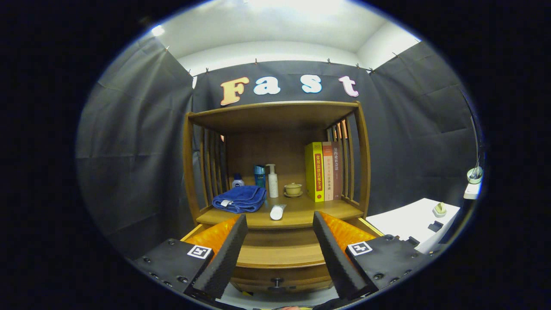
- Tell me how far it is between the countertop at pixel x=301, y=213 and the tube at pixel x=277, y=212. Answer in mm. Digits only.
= 93
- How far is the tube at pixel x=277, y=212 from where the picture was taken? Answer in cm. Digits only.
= 39.5
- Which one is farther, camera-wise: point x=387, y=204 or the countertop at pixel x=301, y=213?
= point x=387, y=204
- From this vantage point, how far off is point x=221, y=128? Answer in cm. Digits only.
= 56.5
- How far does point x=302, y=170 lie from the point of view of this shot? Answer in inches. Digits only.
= 28.0
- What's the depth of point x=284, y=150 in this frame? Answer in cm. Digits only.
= 71.5
